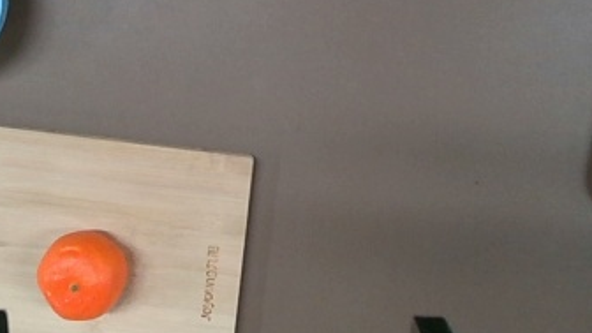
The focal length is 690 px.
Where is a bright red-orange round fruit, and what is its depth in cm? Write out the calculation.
Pixel: (81, 272)
Endpoints: (51, 306), (115, 241)
Span in the image = sqrt((115 - 51)**2 + (306 - 241)**2) = 91 px
Physical span ~ 7.4 cm
Distance from the camera = focal length * physical span / span in the image = 690 * 7.4 / 91 = 56.1 cm
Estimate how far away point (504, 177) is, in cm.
61.2
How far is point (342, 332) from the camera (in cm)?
62.7
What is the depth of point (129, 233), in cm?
61.5
